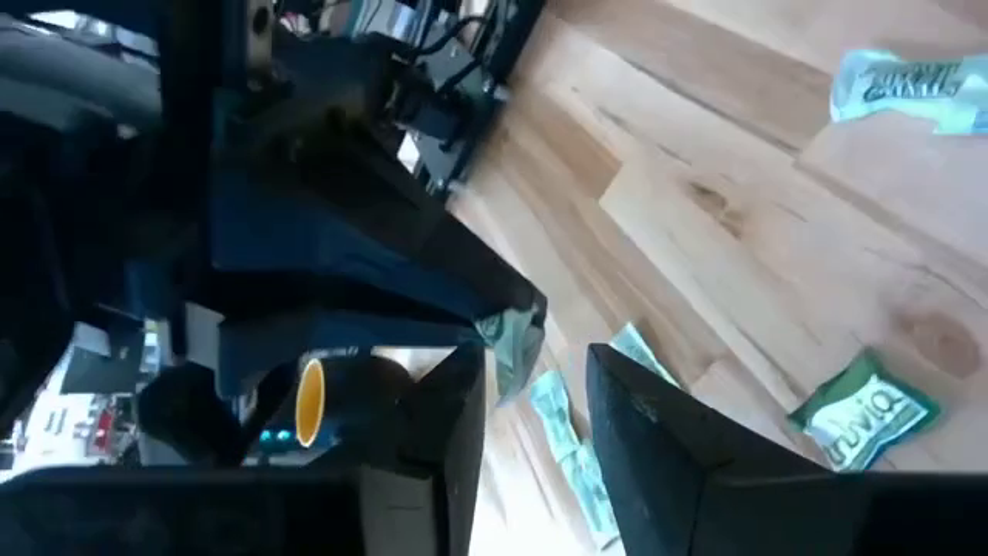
Let me know the depth of the green-and-white packet at (x=934, y=90). About 0.199 m
In this wrist-cam shot, is the green-and-white packet at (x=934, y=90) right of the fingers? (Y/N) Y
Tell me the sideways offset of the green packet at (x=866, y=410) relative to the end effector. 0.140 m to the right
